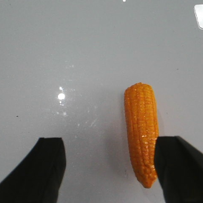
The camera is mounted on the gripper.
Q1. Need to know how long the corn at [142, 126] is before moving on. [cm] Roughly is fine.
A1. 14

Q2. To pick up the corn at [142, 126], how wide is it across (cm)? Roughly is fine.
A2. 4

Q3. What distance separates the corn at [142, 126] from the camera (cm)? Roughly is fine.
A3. 26

